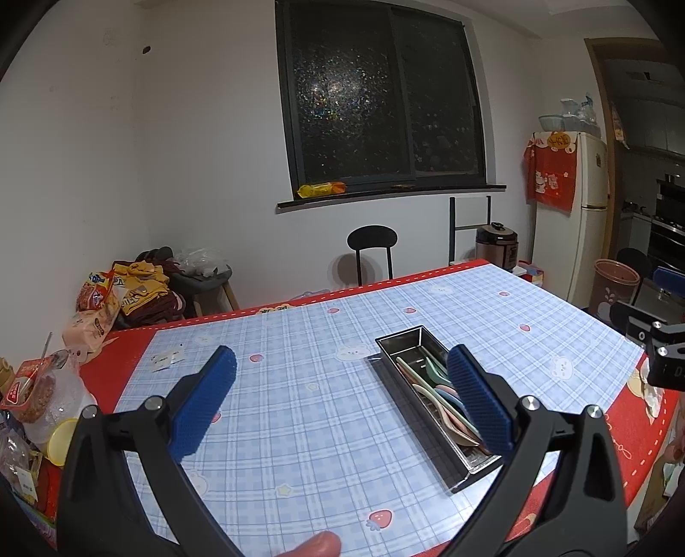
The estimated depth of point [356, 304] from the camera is 65.4 centimetres.
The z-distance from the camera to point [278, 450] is 29.1 centimetres.
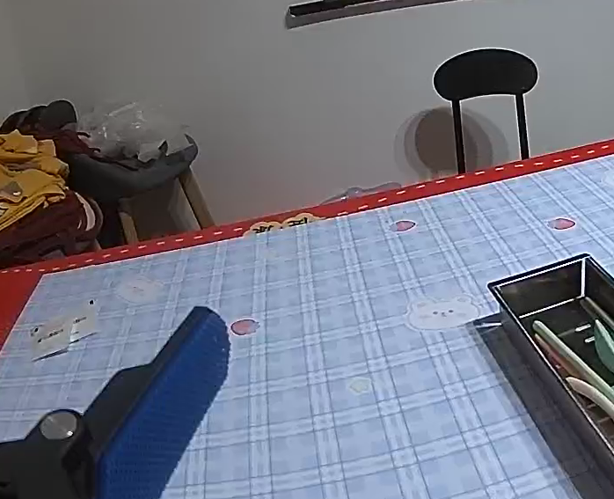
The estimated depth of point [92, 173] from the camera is 106.8 centimetres.
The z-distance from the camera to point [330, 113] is 138.3 centimetres.
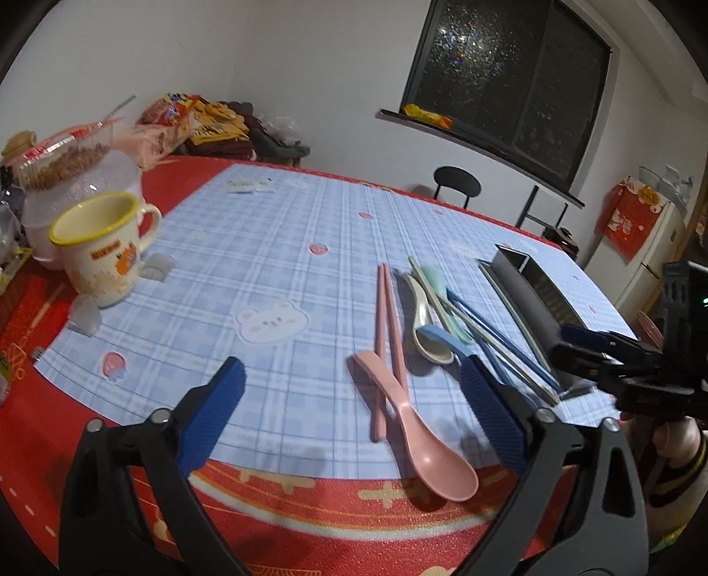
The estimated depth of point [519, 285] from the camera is 36.1 centimetres.
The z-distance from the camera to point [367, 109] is 112.2 centimetres.
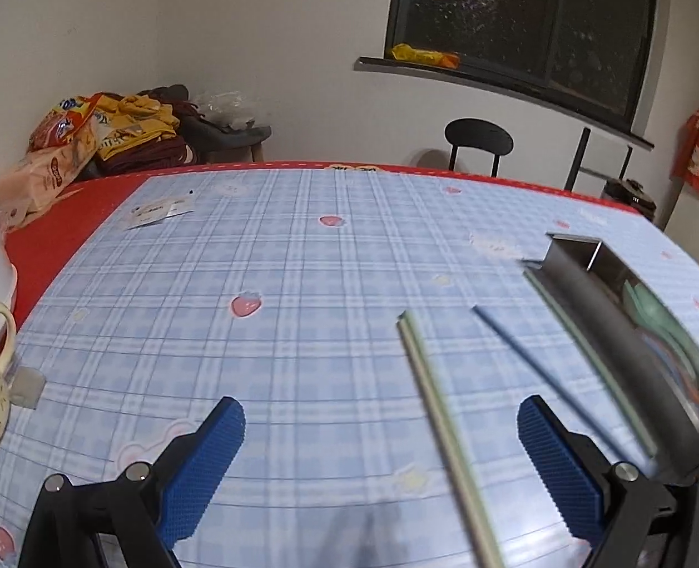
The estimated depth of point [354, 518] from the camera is 14.0 centimetres.
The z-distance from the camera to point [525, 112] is 116.0 centimetres.
